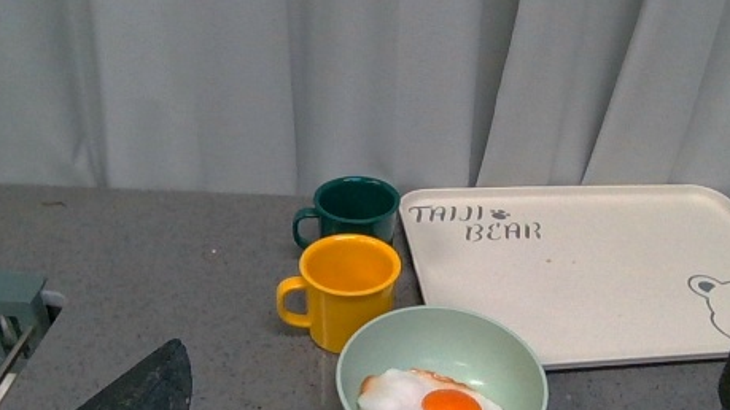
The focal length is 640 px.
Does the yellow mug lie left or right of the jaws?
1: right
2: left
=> 2: left
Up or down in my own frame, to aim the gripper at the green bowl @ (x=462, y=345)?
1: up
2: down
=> 2: down
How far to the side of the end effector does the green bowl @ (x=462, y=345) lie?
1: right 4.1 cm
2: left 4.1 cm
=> 1: right 4.1 cm
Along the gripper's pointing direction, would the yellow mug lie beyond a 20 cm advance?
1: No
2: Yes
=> 2: Yes
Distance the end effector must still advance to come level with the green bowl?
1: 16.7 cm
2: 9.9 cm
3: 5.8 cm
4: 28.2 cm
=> 4: 28.2 cm
